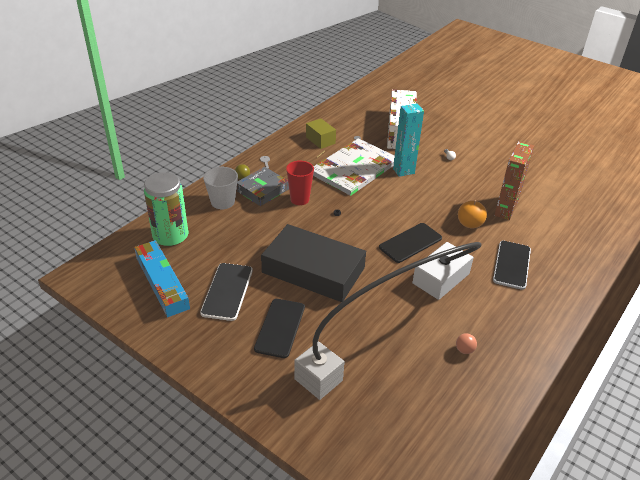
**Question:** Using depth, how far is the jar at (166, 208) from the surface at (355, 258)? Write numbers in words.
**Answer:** Forty-two centimetres

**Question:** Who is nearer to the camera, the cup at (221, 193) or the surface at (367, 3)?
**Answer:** The cup at (221, 193)

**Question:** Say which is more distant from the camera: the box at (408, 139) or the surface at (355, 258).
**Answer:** The box at (408, 139)

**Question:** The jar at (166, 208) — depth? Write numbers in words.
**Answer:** One hundred forty centimetres

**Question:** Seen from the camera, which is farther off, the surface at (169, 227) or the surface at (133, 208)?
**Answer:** The surface at (133, 208)

